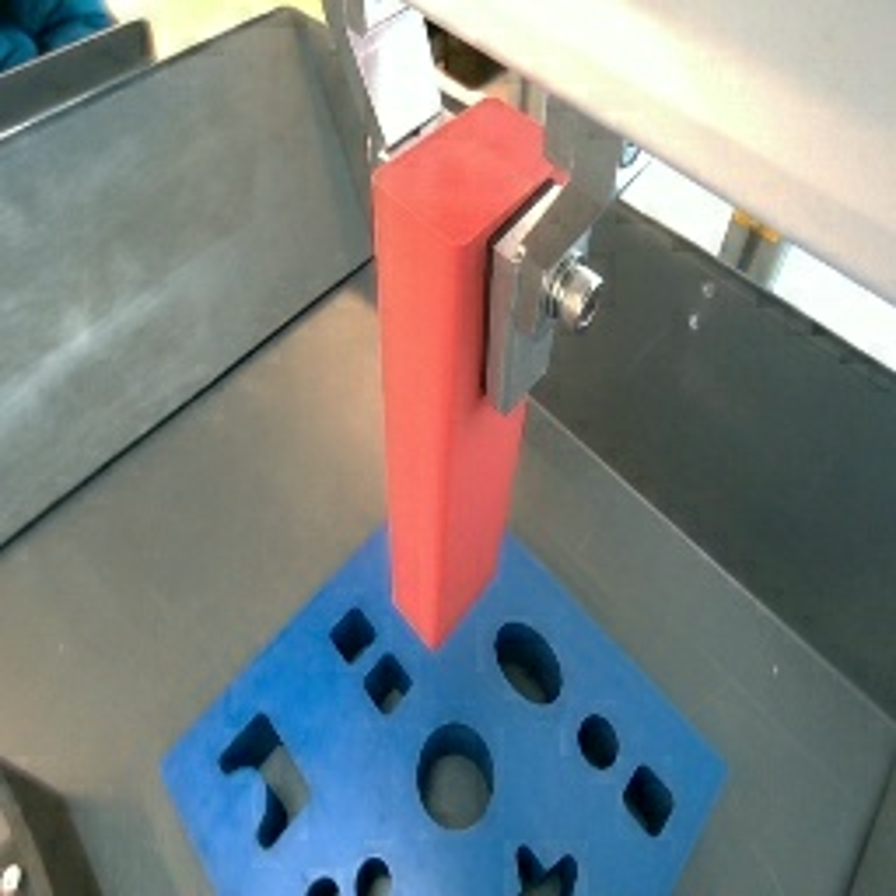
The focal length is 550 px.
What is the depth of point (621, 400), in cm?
43.3
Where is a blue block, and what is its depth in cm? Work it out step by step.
Position in the image: (554, 754)
Endpoints: (208, 713), (677, 713)
Size in the image = 677 - 208 = 469 px
Physical size ≈ 27.4 cm
Depth = focal length * physical size / size in the image = 550 * 27.4 / 469 = 32.1 cm
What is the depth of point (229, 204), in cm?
51.4
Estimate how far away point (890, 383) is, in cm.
30.5
